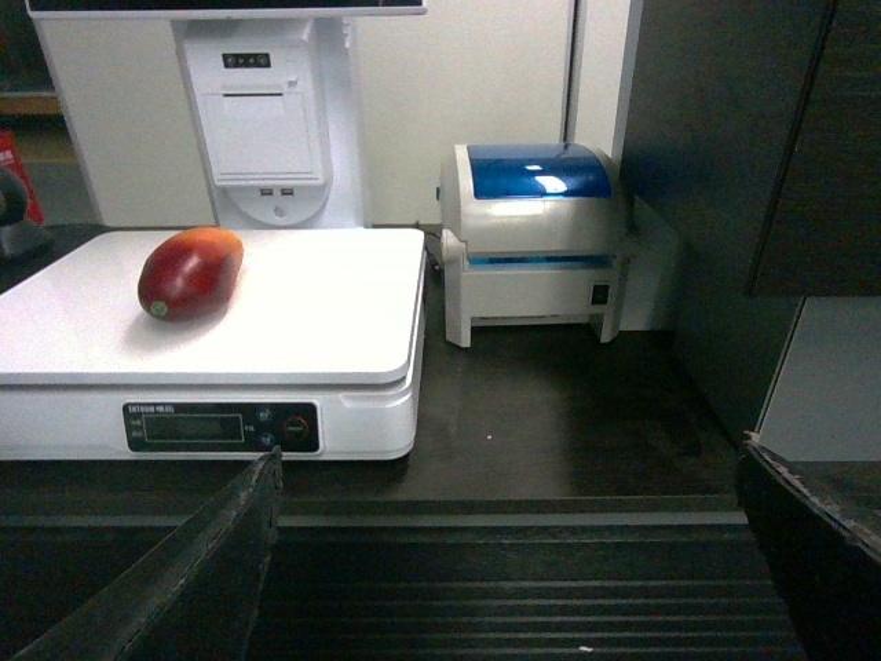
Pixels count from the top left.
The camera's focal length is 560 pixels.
the scale at column 242, row 391 left/right of gripper	left
the dark red mango separation from fingertips	35.0 cm
